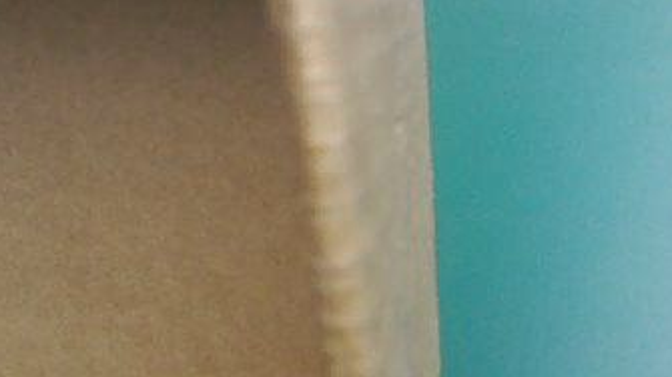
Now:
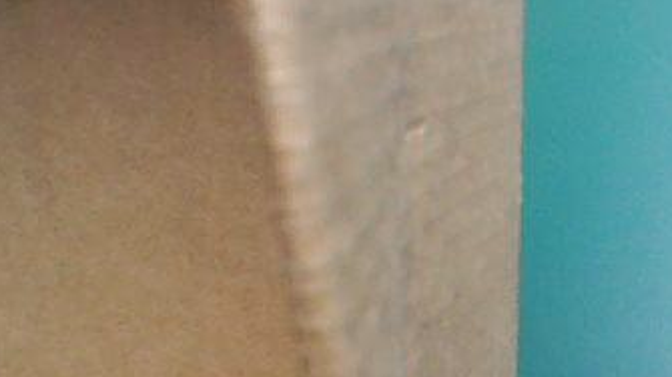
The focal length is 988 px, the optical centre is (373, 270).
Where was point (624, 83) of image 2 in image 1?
[535, 142]
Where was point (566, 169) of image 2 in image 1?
[484, 223]
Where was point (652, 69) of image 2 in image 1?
[560, 128]
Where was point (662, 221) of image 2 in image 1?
[574, 269]
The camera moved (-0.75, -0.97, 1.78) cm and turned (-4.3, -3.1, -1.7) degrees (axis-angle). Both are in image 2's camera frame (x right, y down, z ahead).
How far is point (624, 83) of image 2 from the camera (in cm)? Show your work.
Same point in image 1: (535, 142)
Lens distortion: small
Without the rotation = (535, 142) rotated by (4.3, 3.1, 1.7) degrees = (598, 70)
Shift in x = 598 − 624 = -26 px
Pixels from centre = 598 − 373 = 225 px
Depth = (focal length × move right − pixels from centre × move ahead) ÷ shift = (988 × (-0.75) − 225 × 1.78) ÷ (-26) = (-741 − 400.5) ÷ (-26) = -1141.5 ÷ (-26) = 43.9 cm
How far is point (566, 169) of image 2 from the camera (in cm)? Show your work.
Same point in image 1: (484, 223)
Lens distortion: small
Without the rotation = (484, 223) rotated by (4.3, 3.1, 1.7) degrees = (542, 152)
Shift in x = 542 − 566 = -24 px
Pixels from centre = 542 − 373 = 169 px
Depth = (focal length × move right − pixels from centre × move ahead) ÷ shift = (988 × (-0.75) − 169 × 1.78) ÷ (-24) = (-741 − 300.82) ÷ (-24) = -1041.82 ÷ (-24) = 43.4 cm
